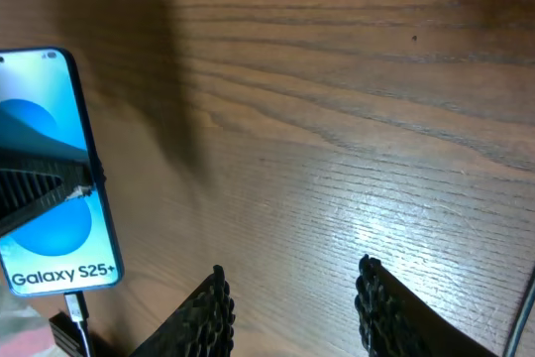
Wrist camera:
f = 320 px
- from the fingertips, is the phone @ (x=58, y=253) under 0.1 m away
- No.
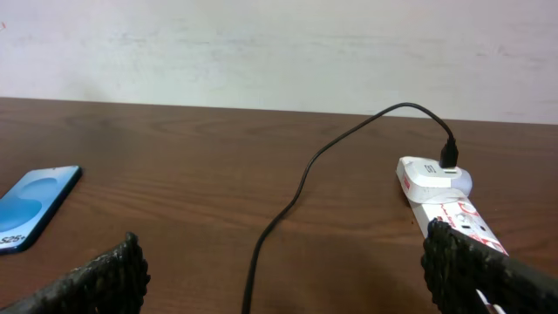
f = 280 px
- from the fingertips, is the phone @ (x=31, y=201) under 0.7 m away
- Yes.
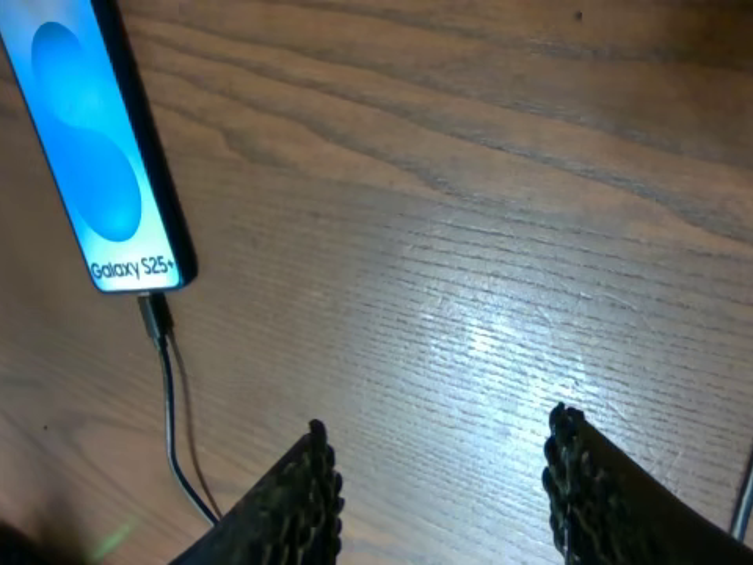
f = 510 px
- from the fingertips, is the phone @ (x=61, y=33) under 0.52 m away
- Yes.
